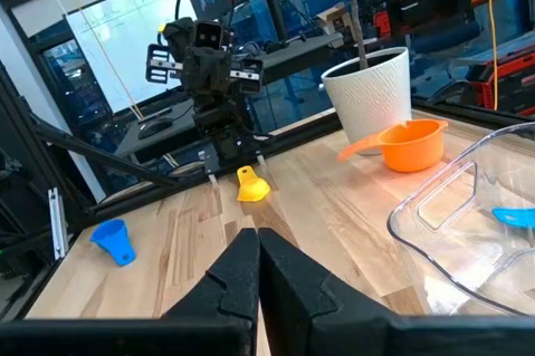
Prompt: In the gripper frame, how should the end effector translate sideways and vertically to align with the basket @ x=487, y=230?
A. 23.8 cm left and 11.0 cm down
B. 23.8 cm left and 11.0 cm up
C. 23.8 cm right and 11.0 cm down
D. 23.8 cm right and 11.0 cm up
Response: C.

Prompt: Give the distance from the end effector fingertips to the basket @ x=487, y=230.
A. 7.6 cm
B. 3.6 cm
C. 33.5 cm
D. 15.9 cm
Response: C.

